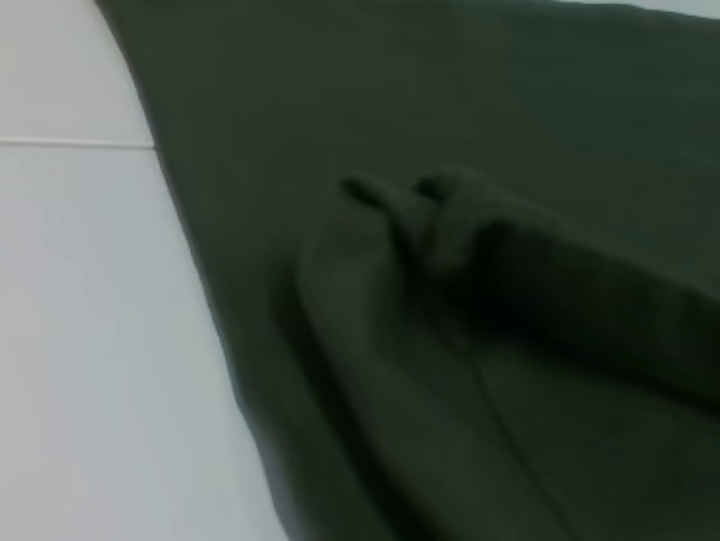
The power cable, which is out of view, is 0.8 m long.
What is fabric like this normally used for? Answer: Making clothing
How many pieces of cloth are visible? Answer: There appears to be one piece of cloth.
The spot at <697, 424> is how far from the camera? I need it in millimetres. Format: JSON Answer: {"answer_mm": 292}
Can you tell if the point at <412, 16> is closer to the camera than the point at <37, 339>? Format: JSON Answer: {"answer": false}
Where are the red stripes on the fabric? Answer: The fabric has no red stripes; it is plain dark green.
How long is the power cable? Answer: The power cable is 0.8 m long.
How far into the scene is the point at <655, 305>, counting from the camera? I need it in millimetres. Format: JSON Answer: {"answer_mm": 285}
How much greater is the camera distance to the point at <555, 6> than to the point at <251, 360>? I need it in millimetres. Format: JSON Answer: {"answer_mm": 229}
